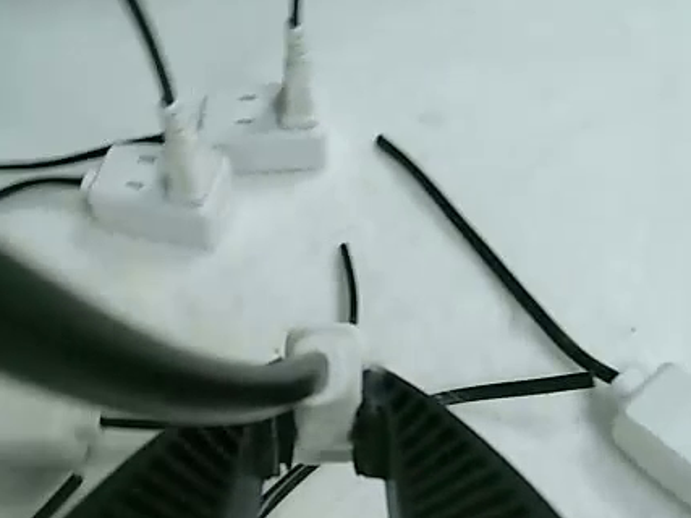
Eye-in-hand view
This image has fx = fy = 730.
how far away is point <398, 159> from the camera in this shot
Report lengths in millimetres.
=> 294mm.
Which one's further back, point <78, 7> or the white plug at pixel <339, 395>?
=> Point <78, 7>.
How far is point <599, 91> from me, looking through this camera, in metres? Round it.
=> 0.31m.
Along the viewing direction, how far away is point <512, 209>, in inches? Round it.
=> 11in.
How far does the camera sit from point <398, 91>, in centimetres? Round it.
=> 32cm.
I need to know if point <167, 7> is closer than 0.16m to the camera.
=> No.
